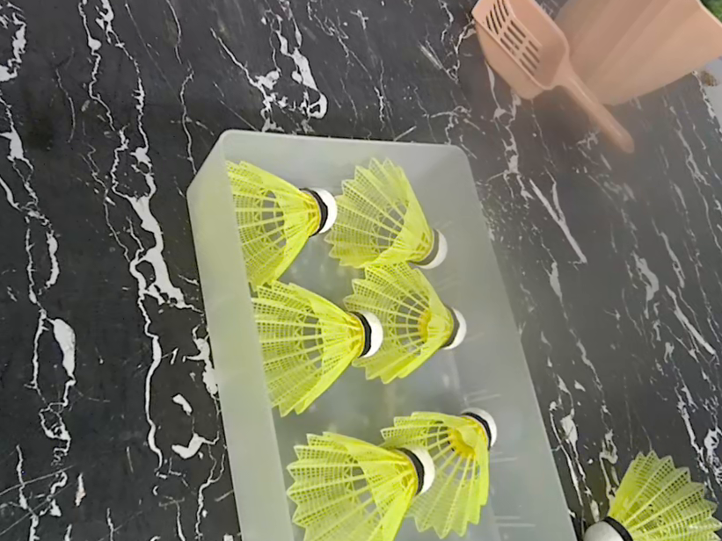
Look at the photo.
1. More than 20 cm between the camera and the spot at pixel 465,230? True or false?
True
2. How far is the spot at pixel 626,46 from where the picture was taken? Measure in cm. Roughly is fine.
Around 54 cm
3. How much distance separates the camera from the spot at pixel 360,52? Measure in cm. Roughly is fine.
Around 45 cm
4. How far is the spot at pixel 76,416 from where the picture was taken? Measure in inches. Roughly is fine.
Around 10 in
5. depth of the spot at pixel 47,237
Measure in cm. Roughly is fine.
Around 28 cm
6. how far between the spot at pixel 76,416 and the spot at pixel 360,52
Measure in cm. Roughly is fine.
Around 31 cm
